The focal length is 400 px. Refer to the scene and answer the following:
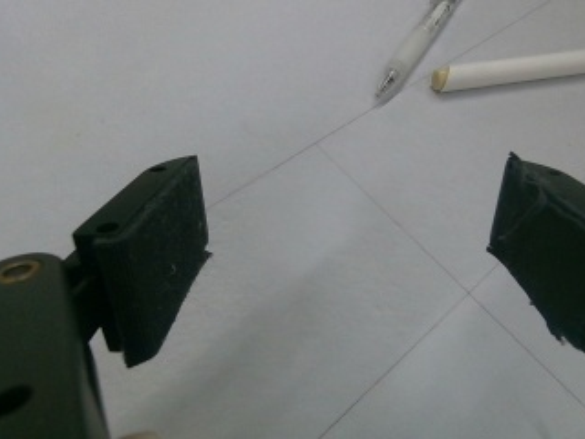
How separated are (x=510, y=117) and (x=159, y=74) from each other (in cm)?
17.9

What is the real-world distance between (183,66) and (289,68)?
5.4 centimetres

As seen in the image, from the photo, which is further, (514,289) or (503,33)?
(503,33)

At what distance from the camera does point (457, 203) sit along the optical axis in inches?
6.58

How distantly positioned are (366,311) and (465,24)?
18.9 centimetres

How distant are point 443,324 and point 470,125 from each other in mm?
103

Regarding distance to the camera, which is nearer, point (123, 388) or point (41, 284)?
point (41, 284)

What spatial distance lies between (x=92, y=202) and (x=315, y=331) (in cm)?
10.4

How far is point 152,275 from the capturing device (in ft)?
0.268

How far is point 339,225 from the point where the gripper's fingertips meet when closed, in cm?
5.6

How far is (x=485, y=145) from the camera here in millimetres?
183

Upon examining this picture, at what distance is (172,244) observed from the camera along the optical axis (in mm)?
91

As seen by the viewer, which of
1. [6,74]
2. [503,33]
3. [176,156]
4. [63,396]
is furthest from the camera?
[503,33]

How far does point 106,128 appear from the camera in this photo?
0.612ft

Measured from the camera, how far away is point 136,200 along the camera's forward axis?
0.085m

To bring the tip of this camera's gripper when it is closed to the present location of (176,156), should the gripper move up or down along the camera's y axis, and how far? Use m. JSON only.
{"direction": "up", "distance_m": 0.023}

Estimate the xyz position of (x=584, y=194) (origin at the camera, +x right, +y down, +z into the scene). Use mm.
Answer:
(62, -5, 79)

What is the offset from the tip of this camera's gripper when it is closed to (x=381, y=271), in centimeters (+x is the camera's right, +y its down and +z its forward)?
(2.1, 2.5, 4.5)

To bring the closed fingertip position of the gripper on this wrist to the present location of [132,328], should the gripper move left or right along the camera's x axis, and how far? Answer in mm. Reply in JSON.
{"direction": "left", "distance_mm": 44}

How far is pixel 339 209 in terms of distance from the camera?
6.53 inches

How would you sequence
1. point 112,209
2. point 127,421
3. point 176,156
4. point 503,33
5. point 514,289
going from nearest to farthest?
1. point 112,209
2. point 127,421
3. point 514,289
4. point 176,156
5. point 503,33

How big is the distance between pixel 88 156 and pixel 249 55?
95 mm

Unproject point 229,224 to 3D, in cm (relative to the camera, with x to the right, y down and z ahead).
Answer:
(-2.5, 0.2, 16.2)

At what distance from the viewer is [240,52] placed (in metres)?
0.214

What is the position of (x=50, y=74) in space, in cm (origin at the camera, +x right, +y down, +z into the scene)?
(-11.8, -7.1, 20.4)

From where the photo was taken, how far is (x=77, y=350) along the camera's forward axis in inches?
2.27

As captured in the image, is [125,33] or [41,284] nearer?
[41,284]
